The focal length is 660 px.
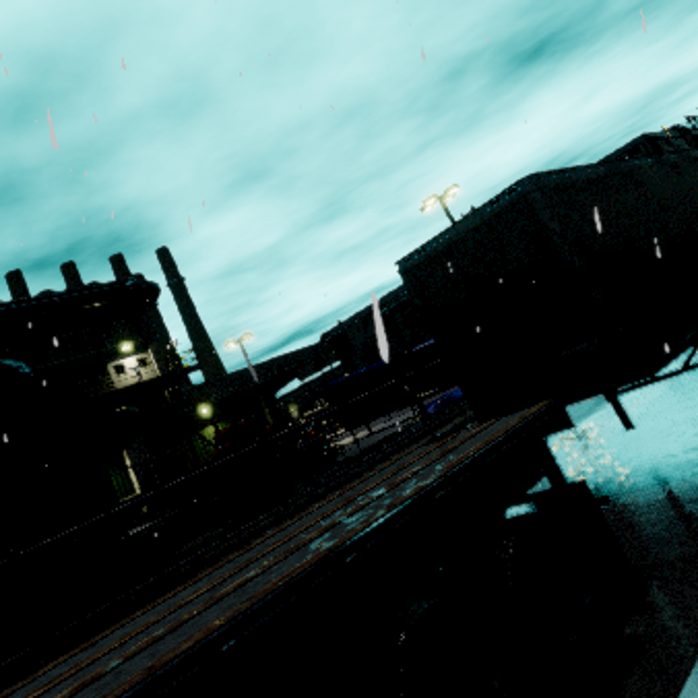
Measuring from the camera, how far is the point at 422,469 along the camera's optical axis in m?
6.09

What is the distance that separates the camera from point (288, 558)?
480 cm

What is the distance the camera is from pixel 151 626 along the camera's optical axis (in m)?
4.60

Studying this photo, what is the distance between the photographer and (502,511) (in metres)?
6.13

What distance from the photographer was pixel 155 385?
3745cm

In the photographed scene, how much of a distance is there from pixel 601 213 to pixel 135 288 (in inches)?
1325

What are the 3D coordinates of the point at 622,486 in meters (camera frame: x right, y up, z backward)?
(3.44, -1.68, -9.48)

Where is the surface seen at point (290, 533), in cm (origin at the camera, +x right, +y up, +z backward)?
(-55, -150, -581)

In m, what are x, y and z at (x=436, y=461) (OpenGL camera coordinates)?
(0.72, -0.94, -6.22)

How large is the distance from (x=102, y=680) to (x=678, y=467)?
768cm

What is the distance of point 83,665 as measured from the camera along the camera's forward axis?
424 cm

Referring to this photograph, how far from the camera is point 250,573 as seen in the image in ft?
15.8

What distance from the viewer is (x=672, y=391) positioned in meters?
14.3

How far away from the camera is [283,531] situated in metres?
6.24
